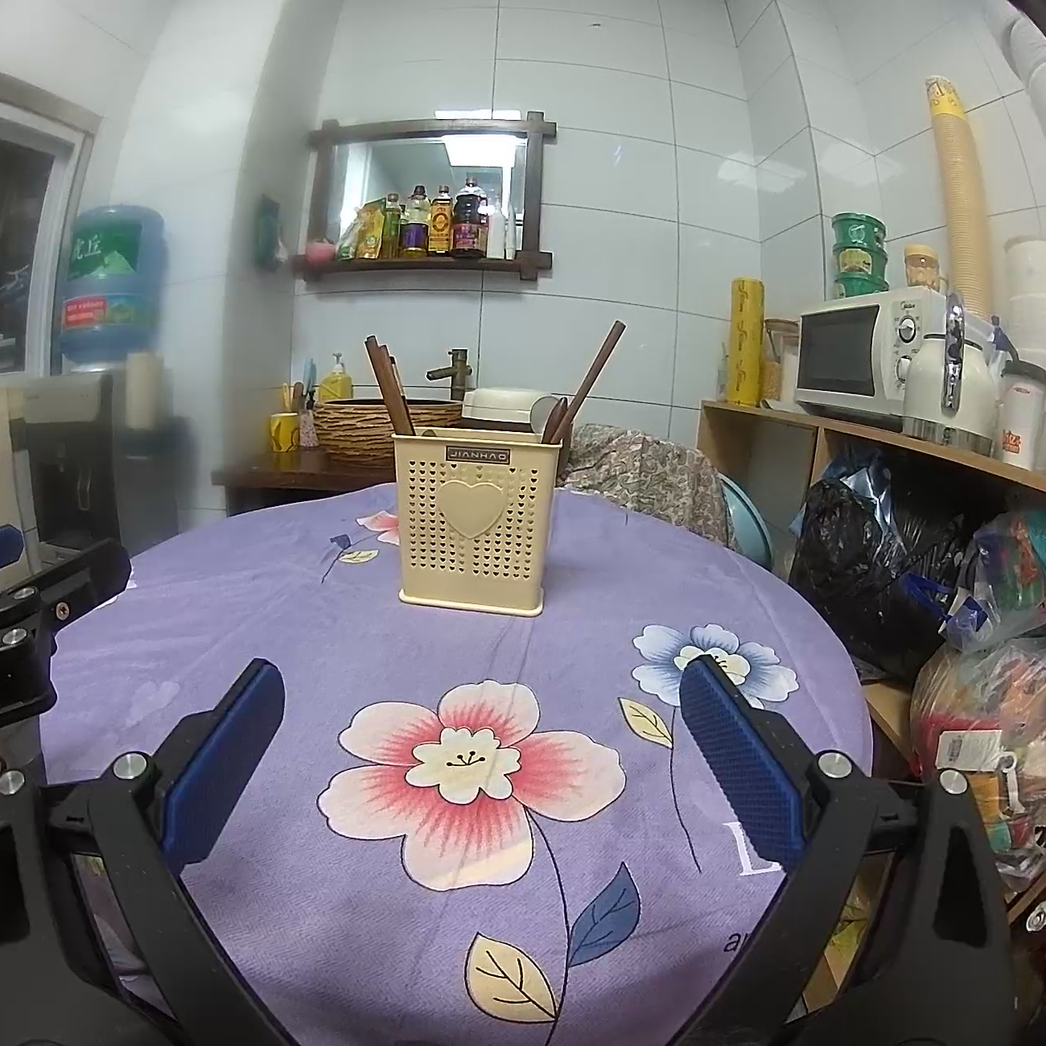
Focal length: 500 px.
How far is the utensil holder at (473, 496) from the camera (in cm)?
42.4
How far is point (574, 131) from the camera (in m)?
1.173
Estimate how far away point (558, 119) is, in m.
1.163
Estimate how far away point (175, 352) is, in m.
1.023
